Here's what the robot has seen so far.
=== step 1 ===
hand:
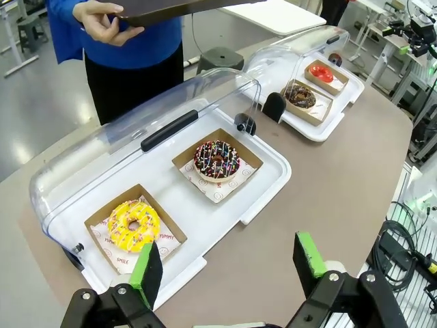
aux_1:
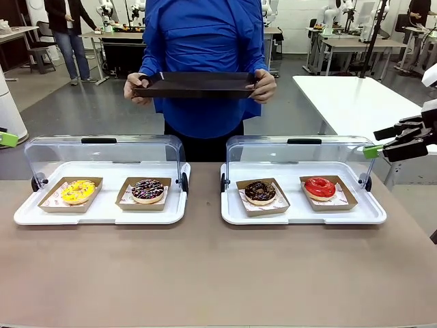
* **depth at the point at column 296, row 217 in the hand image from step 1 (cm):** 49
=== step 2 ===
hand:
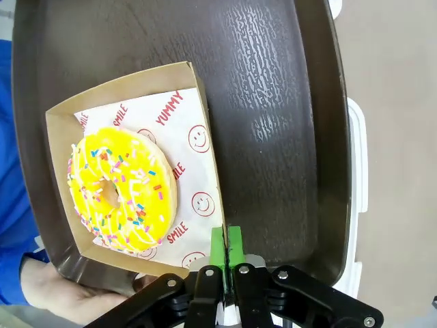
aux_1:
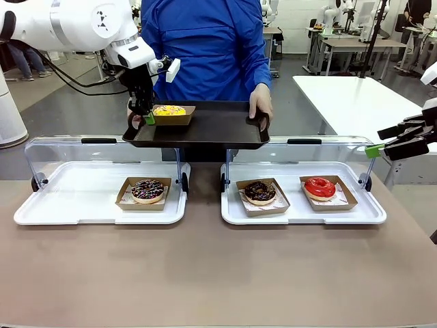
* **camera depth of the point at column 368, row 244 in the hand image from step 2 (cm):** 37
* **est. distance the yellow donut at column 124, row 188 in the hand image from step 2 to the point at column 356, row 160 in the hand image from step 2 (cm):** 31
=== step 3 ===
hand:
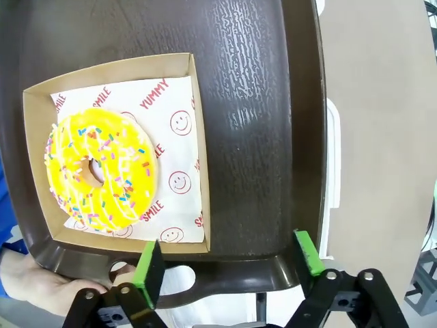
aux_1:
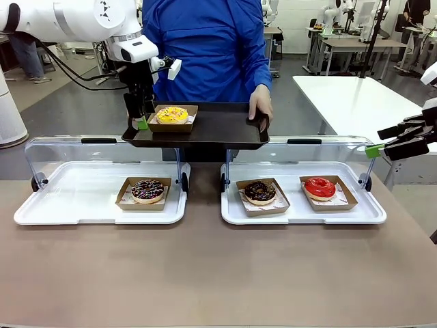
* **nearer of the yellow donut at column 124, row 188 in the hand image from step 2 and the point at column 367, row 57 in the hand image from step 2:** yellow donut at column 124, row 188 in the hand image from step 2
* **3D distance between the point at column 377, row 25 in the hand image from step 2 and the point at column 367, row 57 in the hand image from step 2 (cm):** 7
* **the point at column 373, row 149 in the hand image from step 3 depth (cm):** 36
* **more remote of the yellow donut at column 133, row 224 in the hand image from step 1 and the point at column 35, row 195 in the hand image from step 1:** yellow donut at column 133, row 224 in the hand image from step 1
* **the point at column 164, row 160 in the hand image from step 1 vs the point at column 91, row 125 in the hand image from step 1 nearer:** point at column 164, row 160 in the hand image from step 1
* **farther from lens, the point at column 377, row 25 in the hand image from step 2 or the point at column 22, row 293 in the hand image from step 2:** point at column 377, row 25 in the hand image from step 2
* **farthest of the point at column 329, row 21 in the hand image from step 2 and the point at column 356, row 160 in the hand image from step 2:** point at column 356, row 160 in the hand image from step 2
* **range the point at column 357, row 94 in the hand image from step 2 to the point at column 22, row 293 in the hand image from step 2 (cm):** 54
